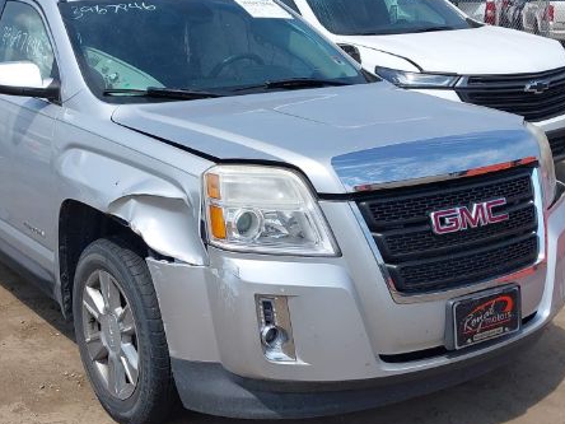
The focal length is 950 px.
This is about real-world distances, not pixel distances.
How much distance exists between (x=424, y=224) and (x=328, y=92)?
121 centimetres

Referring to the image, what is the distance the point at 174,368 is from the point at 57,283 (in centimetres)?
106

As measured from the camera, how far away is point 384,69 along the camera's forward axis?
7.87 meters

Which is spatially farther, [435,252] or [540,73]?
[540,73]

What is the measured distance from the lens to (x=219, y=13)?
16.4ft

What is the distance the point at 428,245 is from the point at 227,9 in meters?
2.09

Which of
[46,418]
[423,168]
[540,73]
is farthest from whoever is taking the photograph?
[540,73]

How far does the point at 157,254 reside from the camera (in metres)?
3.62

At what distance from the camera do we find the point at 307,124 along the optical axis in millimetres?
3885

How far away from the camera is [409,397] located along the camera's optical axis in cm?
366

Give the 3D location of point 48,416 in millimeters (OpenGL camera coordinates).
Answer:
(-1047, -920, -4211)

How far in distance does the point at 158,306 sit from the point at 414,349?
38.5 inches

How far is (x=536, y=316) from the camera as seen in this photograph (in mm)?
4045

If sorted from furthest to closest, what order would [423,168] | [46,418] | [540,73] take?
1. [540,73]
2. [46,418]
3. [423,168]

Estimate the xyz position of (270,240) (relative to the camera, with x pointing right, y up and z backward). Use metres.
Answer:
(-0.05, -0.10, -3.45)

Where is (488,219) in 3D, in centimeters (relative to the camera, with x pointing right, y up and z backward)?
(78, -3, -375)

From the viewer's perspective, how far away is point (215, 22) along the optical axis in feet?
16.2

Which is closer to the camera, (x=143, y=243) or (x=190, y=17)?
(x=143, y=243)

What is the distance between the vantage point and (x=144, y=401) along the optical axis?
3.82 metres

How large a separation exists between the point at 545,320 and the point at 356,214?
44.4 inches

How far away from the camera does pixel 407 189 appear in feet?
11.6

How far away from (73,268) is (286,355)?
1407mm
